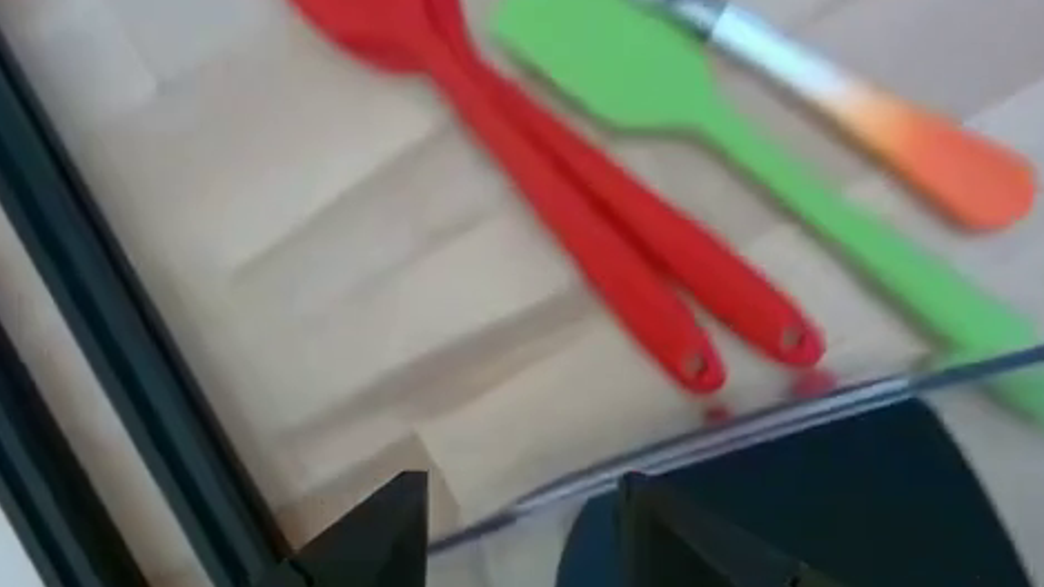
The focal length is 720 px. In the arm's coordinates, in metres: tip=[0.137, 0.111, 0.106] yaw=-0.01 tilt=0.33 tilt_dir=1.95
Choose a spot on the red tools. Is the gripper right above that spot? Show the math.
Red tools: pixel (513, 150)
Where the gripper would land: (536, 422)
Gap right in the image ≈ -0.006 m
Gap up in the image ≈ 0.082 m
Image right, in the arm's axes = (cos(yaw), sin(yaw)) = (cos(-0.01), sin(-0.01)) = (1.000, -0.010)
Image up, in the arm's axes = (-sin(yaw), cos(yaw)) = (0.010, 1.000)
Move = gap right * image right + gap up * image up = -0.006 * (1.000, -0.010) + 0.082 * (0.010, 1.000) = (-0.005, 0.082) m
New position = tip + move = (0.137, 0.111) + (-0.005, 0.082) = (0.132, 0.193) m
Distance to move = sqrt((-0.005)^2 + 0.082^2) = 0.082 m
Lined up (within 0.02 m)? 0.082 >= 0.02, so no
